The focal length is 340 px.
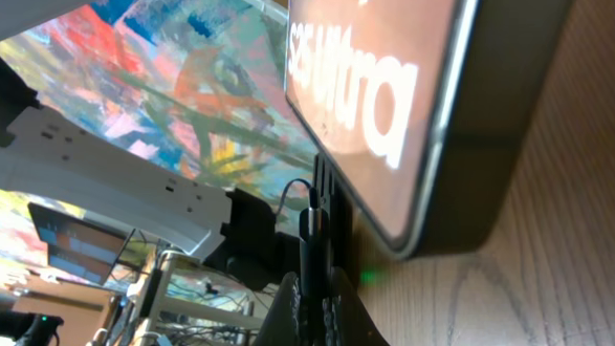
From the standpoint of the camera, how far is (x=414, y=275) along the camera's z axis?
333mm

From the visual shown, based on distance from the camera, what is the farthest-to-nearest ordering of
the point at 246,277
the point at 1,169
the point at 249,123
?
the point at 249,123 > the point at 246,277 > the point at 1,169

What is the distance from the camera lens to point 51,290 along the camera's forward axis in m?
3.495

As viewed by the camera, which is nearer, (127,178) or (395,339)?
(127,178)

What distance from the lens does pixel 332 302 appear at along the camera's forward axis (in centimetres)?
8.2

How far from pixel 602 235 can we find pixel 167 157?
131.0 cm

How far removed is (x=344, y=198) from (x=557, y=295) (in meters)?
0.288

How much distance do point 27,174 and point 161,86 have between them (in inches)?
32.56

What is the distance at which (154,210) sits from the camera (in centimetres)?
30.2

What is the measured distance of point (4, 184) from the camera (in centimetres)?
25.1

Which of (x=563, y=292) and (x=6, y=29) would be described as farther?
(x=563, y=292)

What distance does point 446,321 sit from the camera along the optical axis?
0.935 feet

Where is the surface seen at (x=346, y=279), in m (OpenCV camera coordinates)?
(0.010, 0.027, 0.087)

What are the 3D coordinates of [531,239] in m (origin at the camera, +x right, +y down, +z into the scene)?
(0.165, 0.049, 0.250)

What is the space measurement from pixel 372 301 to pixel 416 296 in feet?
0.203

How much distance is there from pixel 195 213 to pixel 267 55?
65.2cm

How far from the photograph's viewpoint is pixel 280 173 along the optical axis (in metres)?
1.299

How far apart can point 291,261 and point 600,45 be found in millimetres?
343

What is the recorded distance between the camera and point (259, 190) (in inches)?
55.66

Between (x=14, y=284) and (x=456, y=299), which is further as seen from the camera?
(x=14, y=284)

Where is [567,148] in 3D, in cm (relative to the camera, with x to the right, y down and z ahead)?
(19.4, -1.8, 25.2)

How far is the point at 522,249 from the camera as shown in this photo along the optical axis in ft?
0.831

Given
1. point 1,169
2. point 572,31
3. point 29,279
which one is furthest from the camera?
point 29,279
